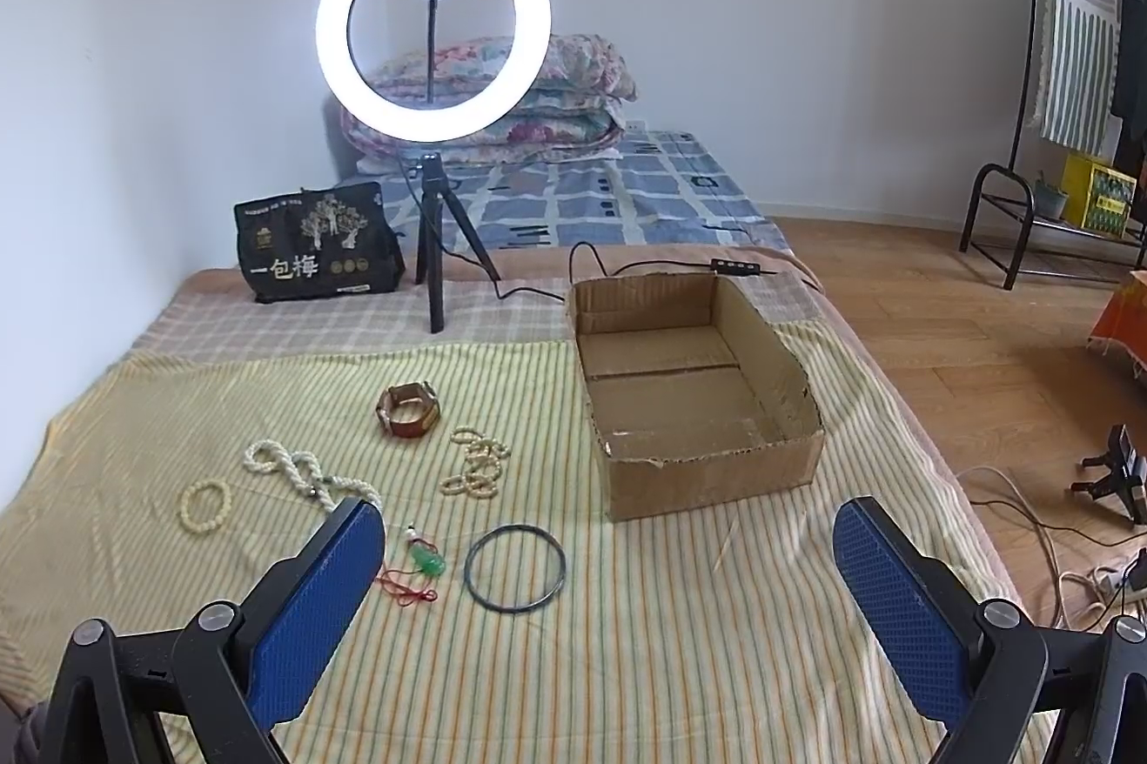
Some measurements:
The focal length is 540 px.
Q1. Quick check: width of the empty cardboard box?
A1. Approximately 18.6 cm.

Q2. What depth does the camera see the brown watch at?
A2. Roughly 46.6 cm from the viewpoint.

Q3. Measure the black bag at (316, 256) to the yellow striped cloth at (620, 682), straight line.
A3. Roughly 61.8 cm.

Q4. Compute the depth of the yellow striped cloth in camera coordinates.
A4. I'd say 26.5 cm.

